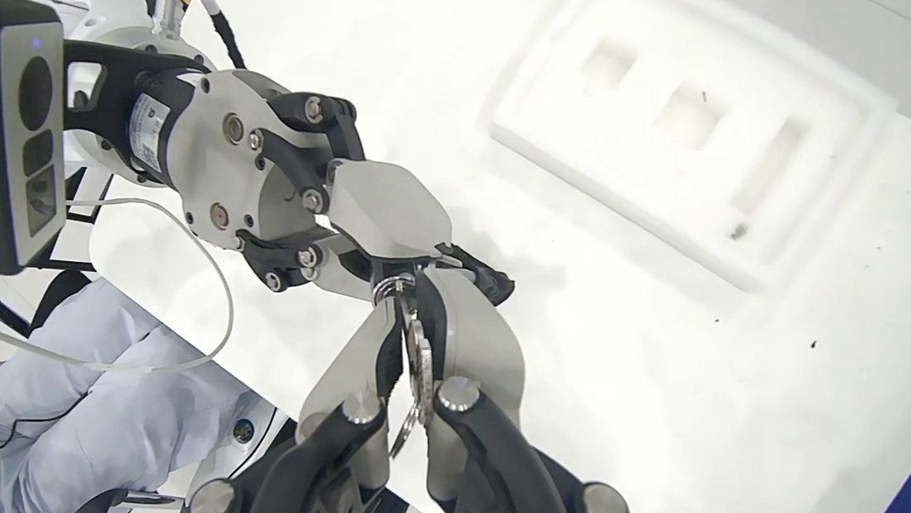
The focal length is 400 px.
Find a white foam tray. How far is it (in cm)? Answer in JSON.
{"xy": [669, 103], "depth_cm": 35.8}
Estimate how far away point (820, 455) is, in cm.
34.7
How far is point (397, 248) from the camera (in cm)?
14.1
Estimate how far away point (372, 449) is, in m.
0.084
